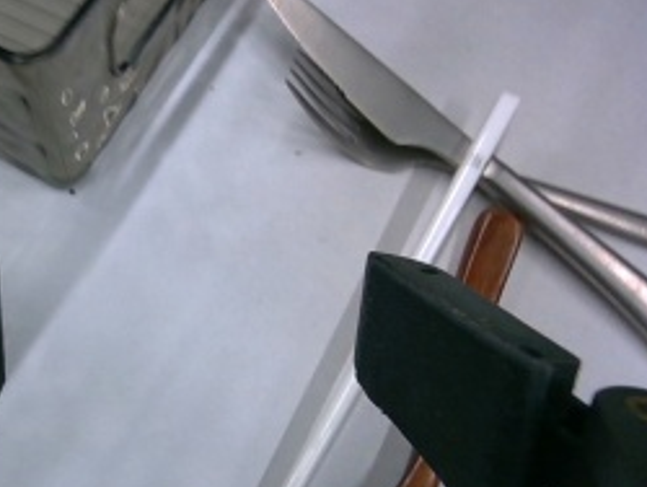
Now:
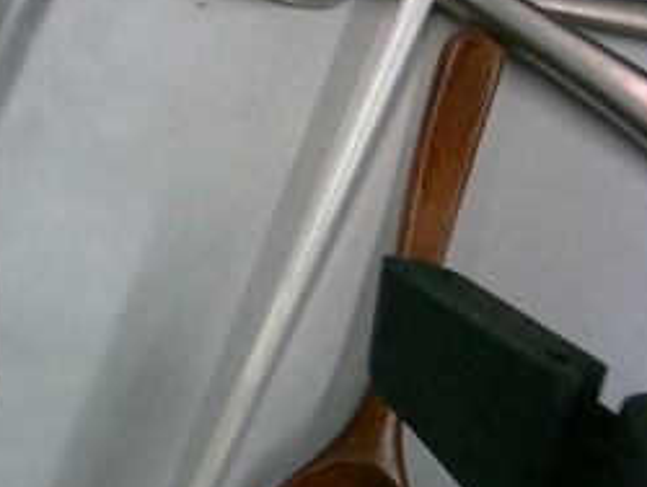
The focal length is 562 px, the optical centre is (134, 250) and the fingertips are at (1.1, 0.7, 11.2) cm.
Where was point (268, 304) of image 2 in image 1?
[330, 388]
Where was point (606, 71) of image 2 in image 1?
[598, 255]
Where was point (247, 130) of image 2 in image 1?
[324, 252]
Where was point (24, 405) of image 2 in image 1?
[117, 442]
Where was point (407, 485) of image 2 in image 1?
out of view
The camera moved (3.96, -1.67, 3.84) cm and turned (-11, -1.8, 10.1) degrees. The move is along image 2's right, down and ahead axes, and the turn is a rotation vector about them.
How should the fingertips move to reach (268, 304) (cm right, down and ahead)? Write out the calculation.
Match in image 1: (330, 388)
Lens distortion: small
With the camera's turn undone = (330, 388) rotated by (11, 1.8, -10.1) degrees = (357, 242)
Disparity in x = 357 - 268 = 89 px
Pixels from centre = 357 - 134 = 223 px
Depth = (focal length × move right - pixels from centre × move ahead) / disparity = (562 × 3.96 - 223 × 3.84) / 89 = (2225.52 - 856.32) / 89 = 1369.2 / 89 = 15.4 cm
Right of the camera = (x - centre x) × depth / focal length = (268 - 134) × 15.4 / 562 = 3.7 cm
Down from the camera = (y - centre y) × depth / focal length = (304 - 250) × 15.4 / 562 = 1.5 cm
Offset = (right, down, depth) - fingertips = (3.7, 1.5, 15.4) - (1.1, 0.7, 11.2) = (2.6, 0.8, 4.2) cm
Between the fingers? no
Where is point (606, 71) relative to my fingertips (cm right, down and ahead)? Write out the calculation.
Match in image 1: (598, 255)
Lens distortion: small, but the shift is too small to rely on once the turn is undone
Estimated depth ≈ 14.2 cm
Right of the camera ≈ 12.1 cm
Down from the camera ≈ -4.6 cm
Offset = (right, down, depth) - fingertips = (12.1, -4.6, 14.2) - (1.1, 0.7, 11.2) = (11.0, -5.3, 3.0) cm
Between the fingers? no
